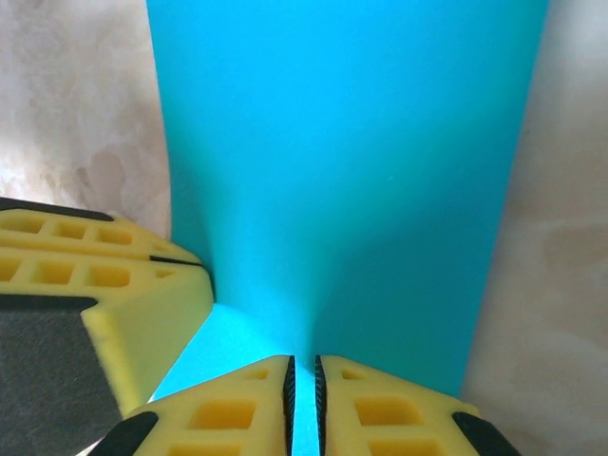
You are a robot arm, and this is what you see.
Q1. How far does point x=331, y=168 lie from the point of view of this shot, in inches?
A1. I'd estimate 3.2 inches.

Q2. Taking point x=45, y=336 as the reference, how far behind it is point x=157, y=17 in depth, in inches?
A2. Point x=157, y=17 is 1.1 inches farther back.

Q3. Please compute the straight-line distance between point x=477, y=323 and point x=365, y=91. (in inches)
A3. The distance is about 1.9 inches.

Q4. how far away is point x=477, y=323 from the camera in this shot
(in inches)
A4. The camera is 2.8 inches from point x=477, y=323.

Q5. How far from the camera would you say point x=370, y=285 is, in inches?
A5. Its depth is about 3.2 inches.

